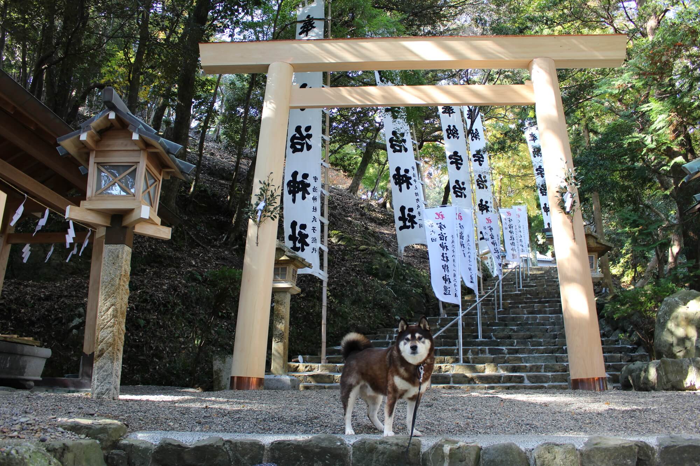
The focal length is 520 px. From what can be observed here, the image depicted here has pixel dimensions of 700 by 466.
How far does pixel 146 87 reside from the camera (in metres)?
13.5

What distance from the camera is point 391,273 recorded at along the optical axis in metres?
13.4

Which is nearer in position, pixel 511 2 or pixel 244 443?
pixel 244 443

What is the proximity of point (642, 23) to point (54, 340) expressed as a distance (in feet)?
46.9

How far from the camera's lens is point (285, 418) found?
4477 millimetres

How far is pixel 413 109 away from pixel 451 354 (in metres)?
5.67

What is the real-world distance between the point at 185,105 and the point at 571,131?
13.4 meters

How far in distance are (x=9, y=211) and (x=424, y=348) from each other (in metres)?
6.63

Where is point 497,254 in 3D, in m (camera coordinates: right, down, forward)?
(3.52, 0.52, 12.38)

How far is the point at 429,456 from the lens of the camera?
321cm

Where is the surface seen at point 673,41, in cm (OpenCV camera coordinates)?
(602, -356, 961)

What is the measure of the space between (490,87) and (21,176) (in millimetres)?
6674

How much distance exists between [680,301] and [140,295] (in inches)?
341

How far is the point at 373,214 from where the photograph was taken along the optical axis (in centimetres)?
2028

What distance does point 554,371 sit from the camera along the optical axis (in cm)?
816

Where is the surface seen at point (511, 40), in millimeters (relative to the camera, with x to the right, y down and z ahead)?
(2532, -3011, 8086)

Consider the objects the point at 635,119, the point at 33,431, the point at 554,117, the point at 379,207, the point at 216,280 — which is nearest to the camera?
the point at 33,431

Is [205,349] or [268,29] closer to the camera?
[205,349]

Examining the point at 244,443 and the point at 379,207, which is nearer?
the point at 244,443

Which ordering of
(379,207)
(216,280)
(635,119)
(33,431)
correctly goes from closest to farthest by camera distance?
(33,431) → (216,280) → (635,119) → (379,207)

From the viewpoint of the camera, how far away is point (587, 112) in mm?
14734

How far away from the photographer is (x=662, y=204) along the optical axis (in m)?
18.4

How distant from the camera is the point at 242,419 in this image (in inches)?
173
